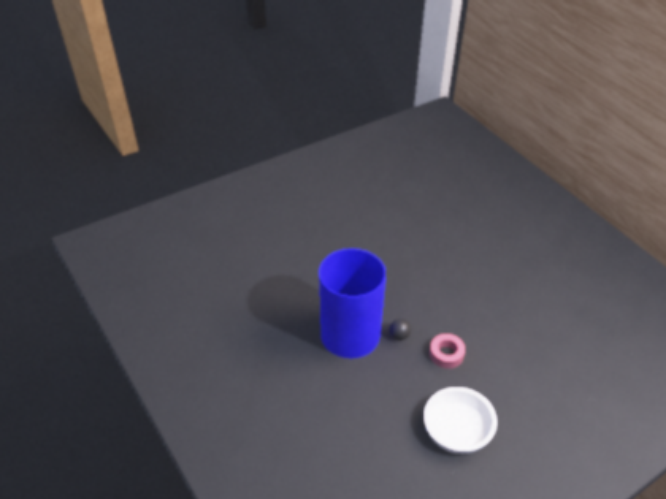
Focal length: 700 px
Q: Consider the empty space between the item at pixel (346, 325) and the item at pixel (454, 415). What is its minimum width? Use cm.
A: 13.5
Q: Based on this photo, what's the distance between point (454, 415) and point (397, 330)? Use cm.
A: 16.5
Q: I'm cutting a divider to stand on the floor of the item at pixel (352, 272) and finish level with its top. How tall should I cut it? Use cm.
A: 14.7
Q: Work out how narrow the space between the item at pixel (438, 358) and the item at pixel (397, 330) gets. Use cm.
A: 3.8
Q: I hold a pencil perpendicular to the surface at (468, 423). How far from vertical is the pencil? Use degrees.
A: 0
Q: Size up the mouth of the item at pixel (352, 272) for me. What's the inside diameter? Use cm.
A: 9.4
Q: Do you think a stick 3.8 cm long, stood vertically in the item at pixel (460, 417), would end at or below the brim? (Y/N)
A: N.
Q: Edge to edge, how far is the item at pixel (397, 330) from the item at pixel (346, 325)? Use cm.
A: 1.5
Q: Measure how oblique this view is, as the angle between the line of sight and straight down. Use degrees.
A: 45
